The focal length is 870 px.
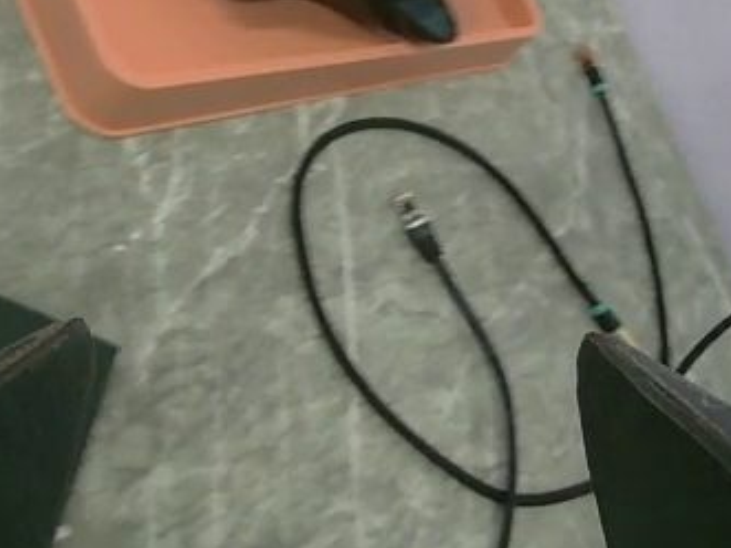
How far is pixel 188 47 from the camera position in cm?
42.1

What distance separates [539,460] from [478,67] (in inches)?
10.44

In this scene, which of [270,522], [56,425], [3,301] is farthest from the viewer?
[270,522]

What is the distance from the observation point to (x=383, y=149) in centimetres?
50.6

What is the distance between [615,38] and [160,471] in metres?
0.56

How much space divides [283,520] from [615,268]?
1.090ft

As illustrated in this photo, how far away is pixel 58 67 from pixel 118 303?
0.364ft

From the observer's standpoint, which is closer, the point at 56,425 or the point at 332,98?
the point at 56,425

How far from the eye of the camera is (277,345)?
1.356 feet

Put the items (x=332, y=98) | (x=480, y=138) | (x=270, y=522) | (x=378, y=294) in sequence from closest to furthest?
(x=270, y=522), (x=378, y=294), (x=332, y=98), (x=480, y=138)

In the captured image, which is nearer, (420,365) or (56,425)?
(56,425)

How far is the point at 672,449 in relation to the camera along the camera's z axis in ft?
0.34

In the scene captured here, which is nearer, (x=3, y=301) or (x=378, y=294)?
(x=3, y=301)

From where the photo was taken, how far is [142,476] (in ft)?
1.15

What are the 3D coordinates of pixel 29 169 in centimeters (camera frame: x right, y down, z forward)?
(-14.3, -4.5, 36.6)

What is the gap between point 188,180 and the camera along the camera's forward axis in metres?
0.41

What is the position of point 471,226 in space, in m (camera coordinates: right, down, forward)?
(0.065, -0.029, 0.532)

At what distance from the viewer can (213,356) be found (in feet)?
1.28

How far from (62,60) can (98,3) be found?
0.122 ft

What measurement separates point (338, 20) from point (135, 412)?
256mm

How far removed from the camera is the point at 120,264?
378 millimetres

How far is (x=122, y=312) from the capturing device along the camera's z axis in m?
0.37

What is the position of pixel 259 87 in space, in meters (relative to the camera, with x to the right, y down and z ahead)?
(-0.053, -0.093, 0.429)
